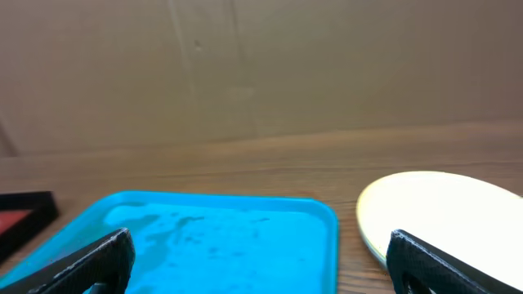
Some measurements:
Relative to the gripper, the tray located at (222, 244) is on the left.
